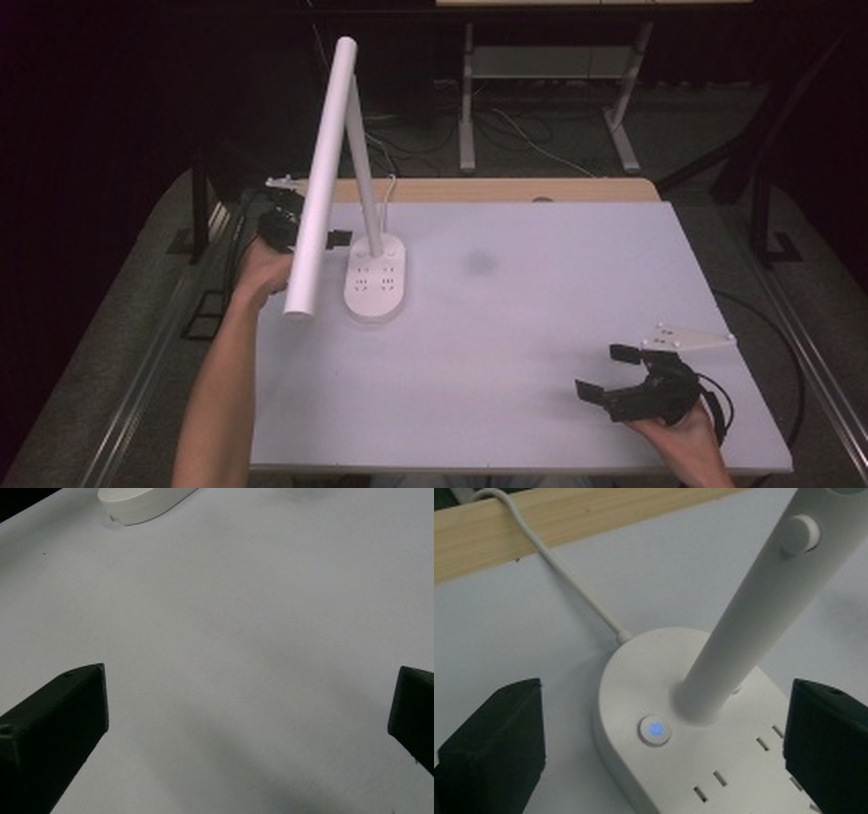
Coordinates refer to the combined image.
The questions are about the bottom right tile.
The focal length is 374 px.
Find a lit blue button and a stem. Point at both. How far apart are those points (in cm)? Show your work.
Lit blue button: pixel (656, 728), depth ≈ 17.9 cm
Stem: pixel (757, 608), depth ≈ 12.0 cm
Offset in the image plane ≈ 5.5 cm
Depth offset = 17.9 − 12.0 = 5.9 cm
Total distance = √(offset in the image plane² + depth offset²) = √(5.5² + 5.9²) = 8.1 cm
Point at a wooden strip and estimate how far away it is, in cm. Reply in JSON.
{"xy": [481, 542], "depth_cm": 28.7}
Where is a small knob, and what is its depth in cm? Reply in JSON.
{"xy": [798, 533], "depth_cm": 9.4}
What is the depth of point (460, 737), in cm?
7.1
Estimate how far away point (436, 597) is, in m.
0.231
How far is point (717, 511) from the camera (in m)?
0.330
